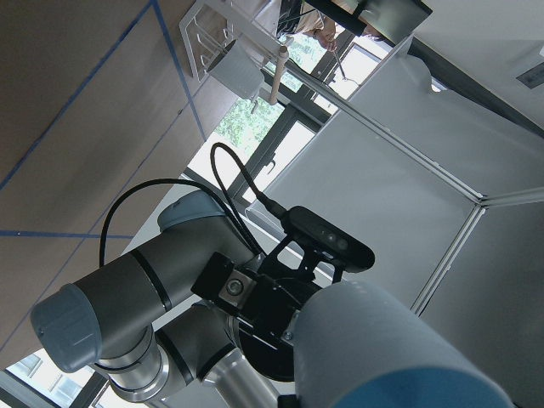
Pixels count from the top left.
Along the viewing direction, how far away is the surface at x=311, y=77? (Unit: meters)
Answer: 1.369
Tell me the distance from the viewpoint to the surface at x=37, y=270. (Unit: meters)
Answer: 0.778
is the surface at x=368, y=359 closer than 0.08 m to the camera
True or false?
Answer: false
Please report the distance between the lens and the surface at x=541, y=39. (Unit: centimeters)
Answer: 222.1
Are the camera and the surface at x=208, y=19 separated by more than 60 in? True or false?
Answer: false
